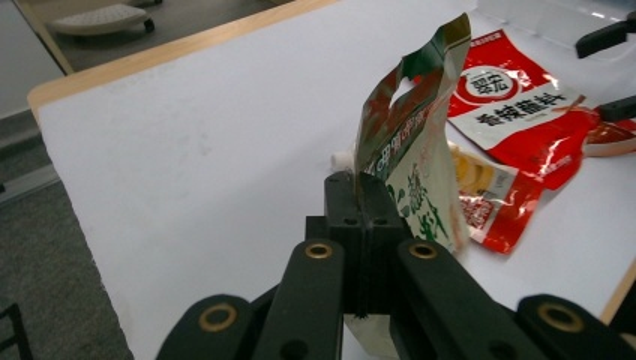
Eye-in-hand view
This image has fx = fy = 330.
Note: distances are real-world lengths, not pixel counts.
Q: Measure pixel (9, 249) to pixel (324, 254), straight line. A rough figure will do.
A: 1.25 m.
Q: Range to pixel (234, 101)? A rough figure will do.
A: 0.37 m.
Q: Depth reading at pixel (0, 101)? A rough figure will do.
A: 1.12 m.
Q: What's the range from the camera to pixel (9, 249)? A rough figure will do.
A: 0.93 m.
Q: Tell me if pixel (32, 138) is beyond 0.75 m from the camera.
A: Yes.
